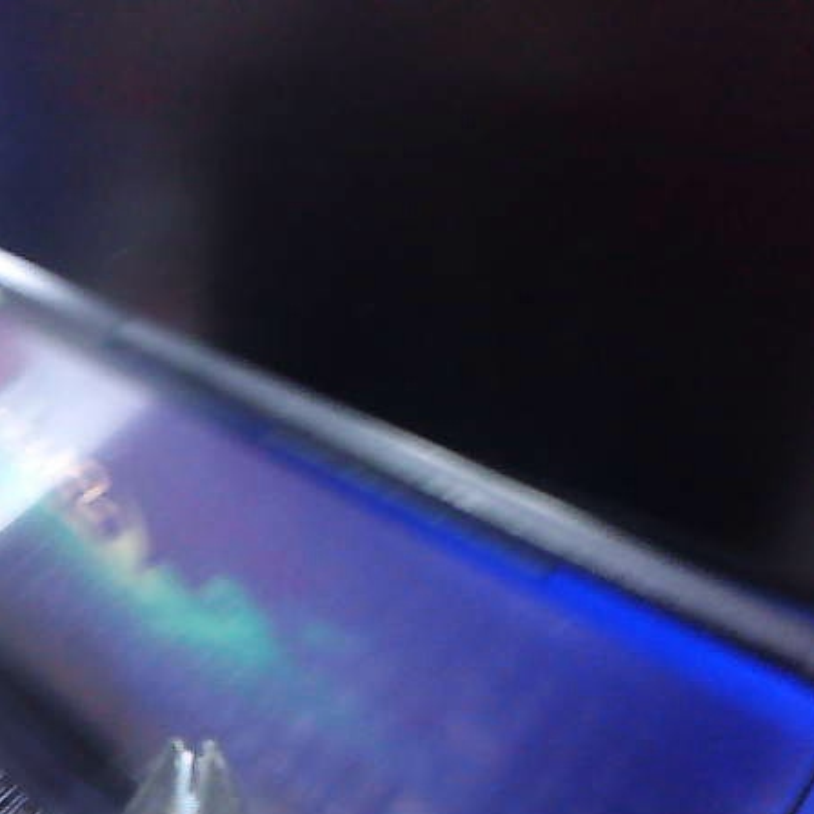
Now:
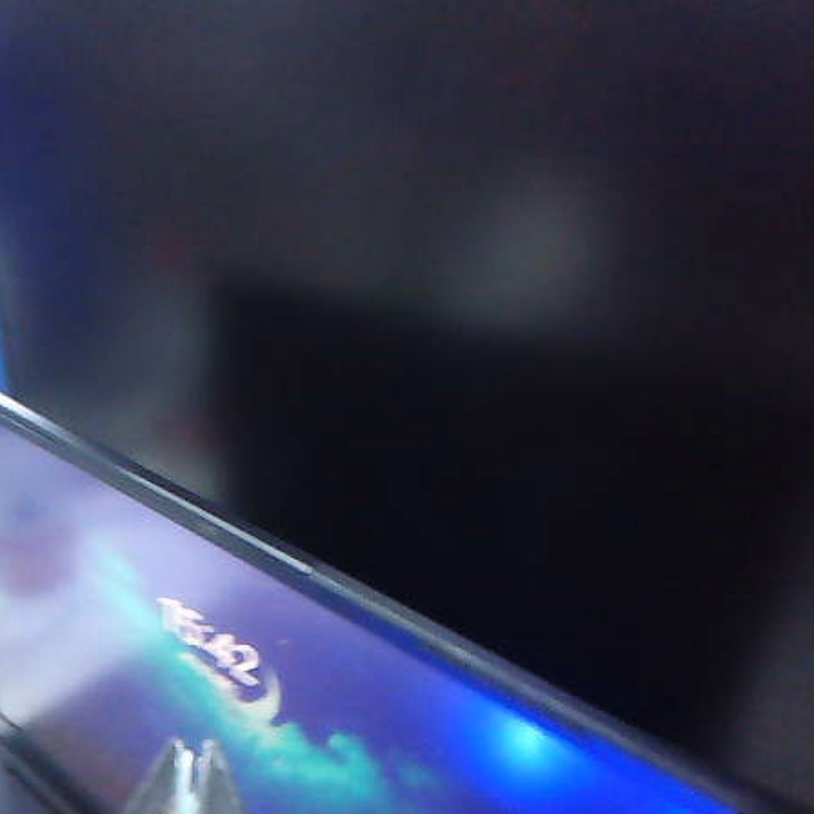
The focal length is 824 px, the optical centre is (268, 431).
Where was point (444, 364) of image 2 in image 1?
[448, 76]
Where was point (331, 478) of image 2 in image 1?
[308, 265]
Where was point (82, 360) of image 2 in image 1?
[16, 164]
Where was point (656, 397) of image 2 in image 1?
[719, 66]
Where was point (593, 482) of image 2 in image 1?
[631, 206]
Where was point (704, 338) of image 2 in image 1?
out of view
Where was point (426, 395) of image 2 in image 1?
[424, 125]
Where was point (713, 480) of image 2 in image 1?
[786, 173]
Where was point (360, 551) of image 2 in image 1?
[342, 355]
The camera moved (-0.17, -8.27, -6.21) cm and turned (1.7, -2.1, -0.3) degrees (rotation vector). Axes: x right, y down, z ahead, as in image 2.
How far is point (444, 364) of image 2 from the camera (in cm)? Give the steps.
In image 1: (448, 76)
Lens distortion: small
With the camera's turn undone = (448, 76) rotated by (-1.7, 2.1, 0.3) degrees = (479, 103)
Shift in y = 103 − 364 = -261 px
Pixels from centre = 103 − 431 = -328 px
Depth = (focal length × move down − pixels from centre × move ahead) ÷ shift = (824 × (-8.27) − (-328) × (-6.21)) ÷ (-261) = (-6814.48 − 2036.88) ÷ (-261) = -8851.36 ÷ (-261) = 33.9 cm
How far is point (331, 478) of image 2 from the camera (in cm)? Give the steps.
In image 1: (308, 265)
Lens distortion: small
With the camera's turn undone = (308, 265) rotated by (-1.7, 2.1, 0.3) degrees = (339, 290)
Shift in y = 290 − 478 = -188 px
Pixels from centre = 290 − 431 = -141 px
Depth = (focal length × move down − pixels from centre × move ahead) ÷ shift = (824 × (-8.27) − (-141) × (-6.21)) ÷ (-188) = (-6814.48 − 875.61) ÷ (-188) = -7690.09 ÷ (-188) = 40.9 cm
